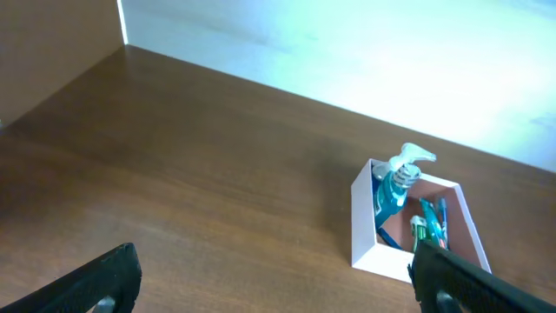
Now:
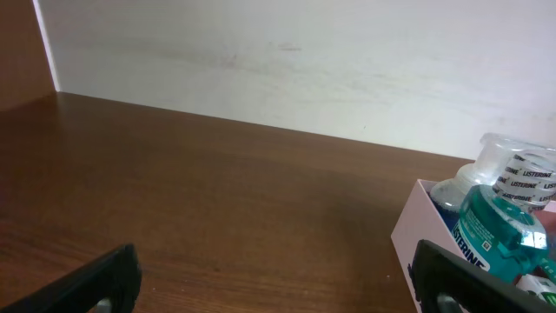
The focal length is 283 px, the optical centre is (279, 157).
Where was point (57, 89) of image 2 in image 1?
[125, 43]
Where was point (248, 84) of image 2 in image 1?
[275, 59]
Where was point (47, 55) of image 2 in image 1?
[120, 16]
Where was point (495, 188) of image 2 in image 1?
[393, 176]
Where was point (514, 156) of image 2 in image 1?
[405, 163]
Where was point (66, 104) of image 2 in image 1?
[133, 58]
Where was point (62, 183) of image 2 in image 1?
[156, 130]
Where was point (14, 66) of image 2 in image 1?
[103, 29]
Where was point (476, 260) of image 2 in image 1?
[377, 206]
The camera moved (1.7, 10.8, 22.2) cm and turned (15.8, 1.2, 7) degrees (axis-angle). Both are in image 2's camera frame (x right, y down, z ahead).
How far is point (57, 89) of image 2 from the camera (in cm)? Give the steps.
Match in image 1: (125, 43)
Lens distortion: small
With the camera's turn undone = (125, 43) rotated by (-15.8, -1.2, -7) degrees = (119, 144)
Disparity in x = 119 - 57 = 62 px
Pixels from centre = 119 - 279 = -160 px
Depth = (focal length * move right - pixels from centre * move ahead) / disparity = (283 * 1.7 - (-160) * 22.2) / 62 = (481.1 - (-3552)) / 62 = 4033.1 / 62 = 65.0 cm
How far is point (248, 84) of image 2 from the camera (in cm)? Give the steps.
Match in image 1: (275, 59)
Lens distortion: small
With the camera's turn undone = (275, 59) rotated by (-15.8, -1.2, -7) degrees = (263, 142)
Disparity in y = 142 - 84 = 58 px
Pixels from centre = 142 - 157 = -15 px
Depth = (focal length * move down - pixels from centre * move ahead) / disparity = (283 * 10.8 - (-15) * 22.2) / 58 = (3056.4 - (-333)) / 58 = 3389.4 / 58 = 58.4 cm
